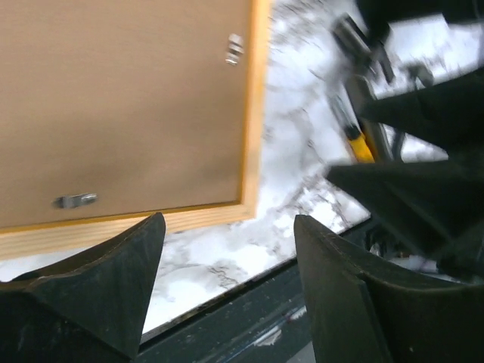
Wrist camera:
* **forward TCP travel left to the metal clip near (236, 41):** 149 millimeters
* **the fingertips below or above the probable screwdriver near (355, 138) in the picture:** Below
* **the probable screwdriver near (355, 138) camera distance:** 343 millimeters
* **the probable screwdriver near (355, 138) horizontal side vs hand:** Right
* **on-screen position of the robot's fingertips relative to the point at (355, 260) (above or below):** Above
